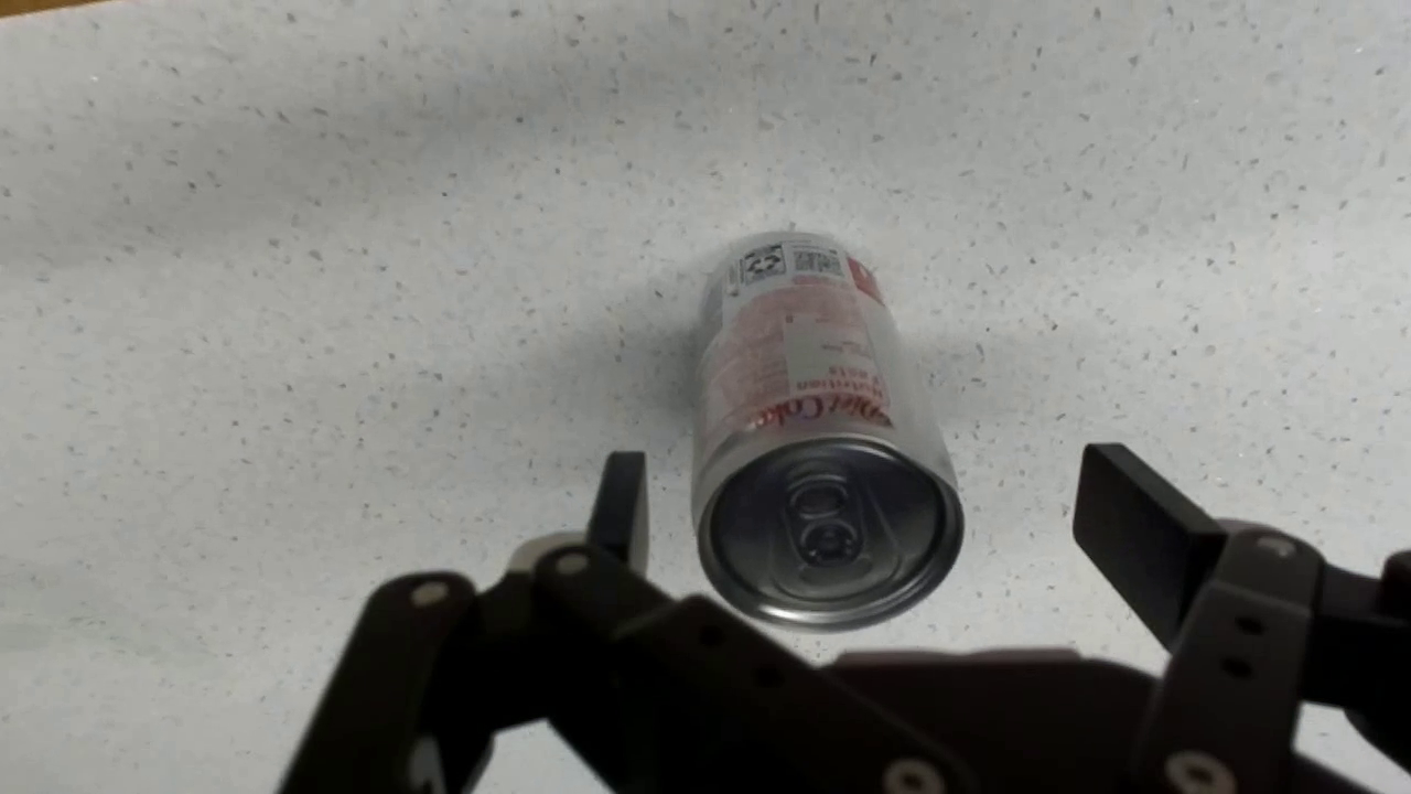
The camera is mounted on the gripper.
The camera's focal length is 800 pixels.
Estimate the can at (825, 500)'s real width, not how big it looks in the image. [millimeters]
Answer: It measures about 51 mm.
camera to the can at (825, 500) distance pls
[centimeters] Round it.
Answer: Maybe 16 cm.
